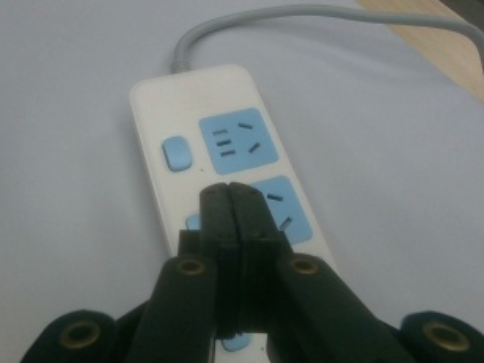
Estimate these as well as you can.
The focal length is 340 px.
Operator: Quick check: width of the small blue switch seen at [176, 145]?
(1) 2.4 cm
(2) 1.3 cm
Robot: (2) 1.3 cm
